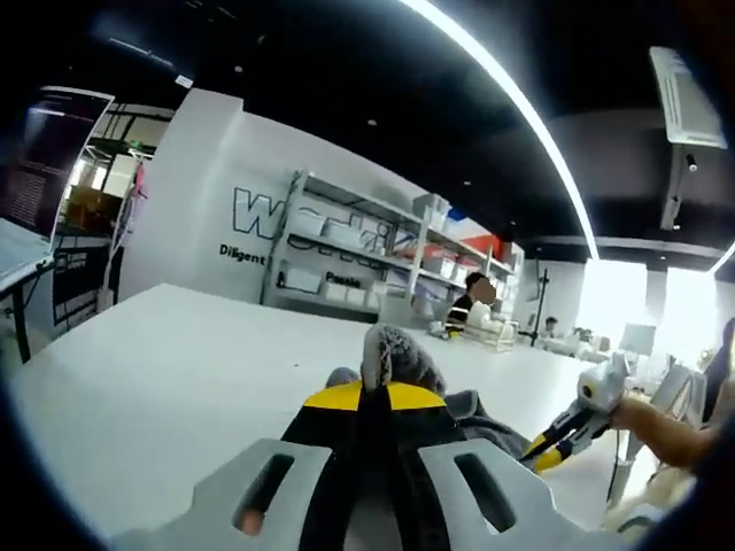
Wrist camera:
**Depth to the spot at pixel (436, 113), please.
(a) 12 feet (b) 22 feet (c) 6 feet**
c

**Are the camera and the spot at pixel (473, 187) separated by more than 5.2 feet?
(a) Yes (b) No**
a

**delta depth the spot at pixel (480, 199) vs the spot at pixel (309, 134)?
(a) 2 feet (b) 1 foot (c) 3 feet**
c

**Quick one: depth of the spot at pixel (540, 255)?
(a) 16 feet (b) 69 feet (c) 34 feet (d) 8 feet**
a

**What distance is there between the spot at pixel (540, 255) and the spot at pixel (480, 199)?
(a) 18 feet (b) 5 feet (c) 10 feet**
c

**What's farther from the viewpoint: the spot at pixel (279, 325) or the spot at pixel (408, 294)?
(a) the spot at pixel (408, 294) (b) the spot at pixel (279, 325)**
a

